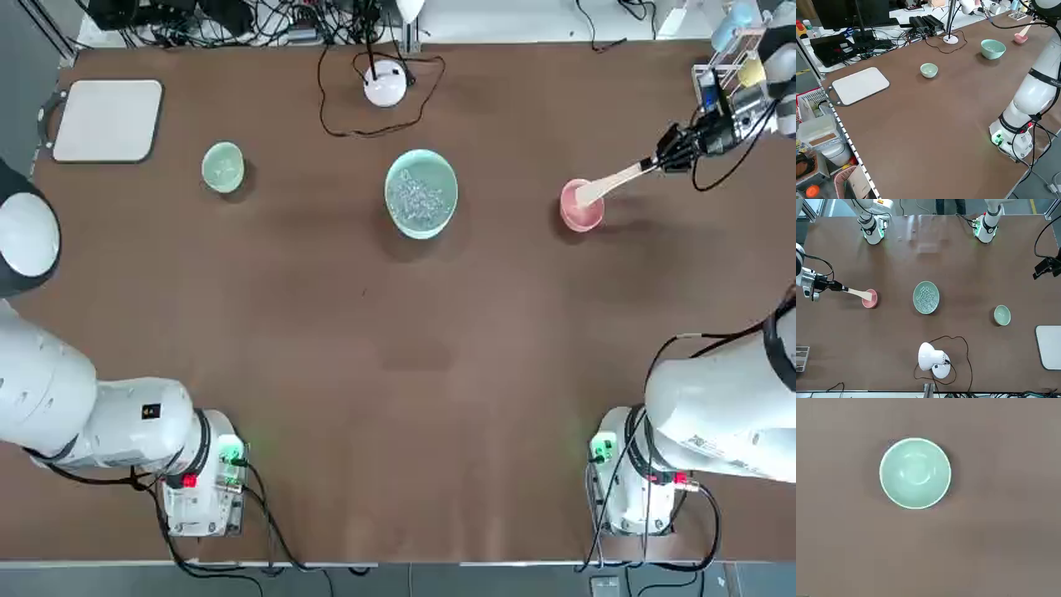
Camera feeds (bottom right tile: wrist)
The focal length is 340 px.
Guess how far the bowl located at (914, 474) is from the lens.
The depth is 62.3 centimeters.
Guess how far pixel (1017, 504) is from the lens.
The depth is 63.7 centimeters.
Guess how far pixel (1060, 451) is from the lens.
The depth is 62.0 centimeters.
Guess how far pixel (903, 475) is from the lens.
The depth is 62.2 centimeters.
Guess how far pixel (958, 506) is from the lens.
The depth is 64.0 centimeters.
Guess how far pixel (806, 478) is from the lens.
The depth is 63.7 centimeters.
